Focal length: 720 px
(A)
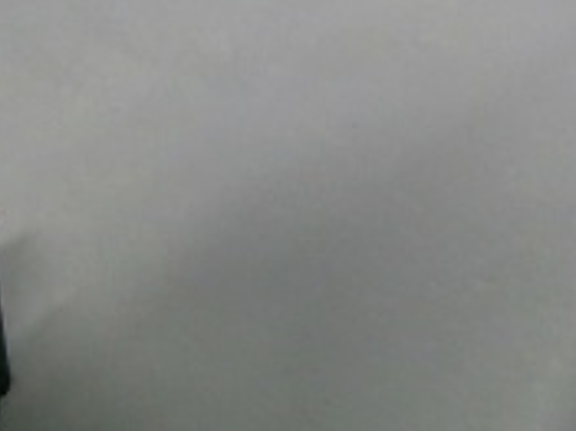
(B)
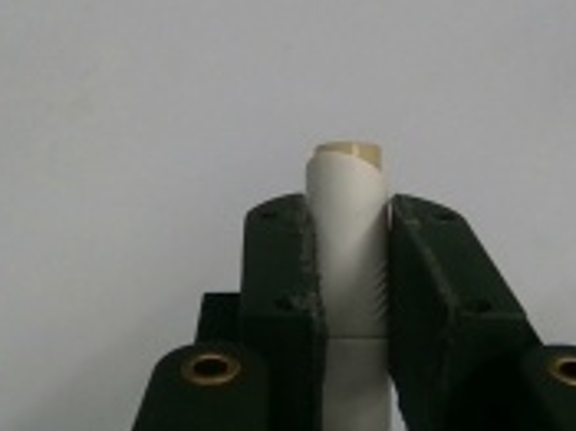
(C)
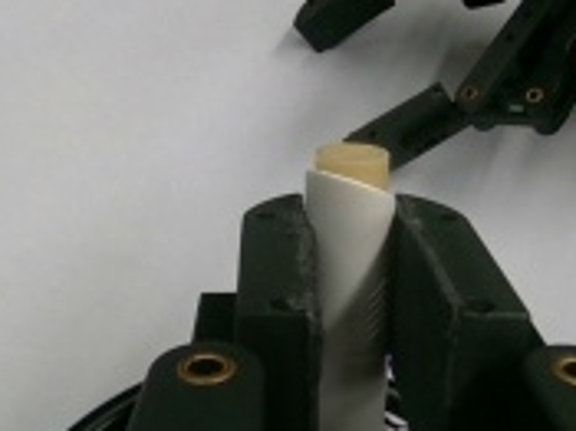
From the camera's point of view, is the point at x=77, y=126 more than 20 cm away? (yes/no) Yes.
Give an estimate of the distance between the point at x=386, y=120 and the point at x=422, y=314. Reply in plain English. Around 18 cm.
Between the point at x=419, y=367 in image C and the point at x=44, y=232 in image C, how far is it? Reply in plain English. About 18 cm, straight-line.
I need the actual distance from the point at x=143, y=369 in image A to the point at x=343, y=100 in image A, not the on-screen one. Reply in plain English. I get 5 cm.
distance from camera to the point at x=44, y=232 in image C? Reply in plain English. The depth is 24 cm.
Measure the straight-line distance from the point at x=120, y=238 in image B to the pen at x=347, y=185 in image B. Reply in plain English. Looks like 17 cm.
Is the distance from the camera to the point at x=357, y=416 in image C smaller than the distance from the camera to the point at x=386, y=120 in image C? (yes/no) Yes.
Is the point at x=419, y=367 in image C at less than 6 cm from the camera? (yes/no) No.
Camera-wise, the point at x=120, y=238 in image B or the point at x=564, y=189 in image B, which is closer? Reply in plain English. The point at x=120, y=238 in image B is nearer the lens.
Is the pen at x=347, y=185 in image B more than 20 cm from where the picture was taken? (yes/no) No.
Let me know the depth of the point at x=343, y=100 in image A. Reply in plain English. Close to 12 cm.
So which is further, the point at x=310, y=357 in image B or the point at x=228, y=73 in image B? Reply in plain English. My answer is the point at x=228, y=73 in image B.
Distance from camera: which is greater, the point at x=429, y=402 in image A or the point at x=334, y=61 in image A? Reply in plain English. The point at x=334, y=61 in image A, it's more distant.
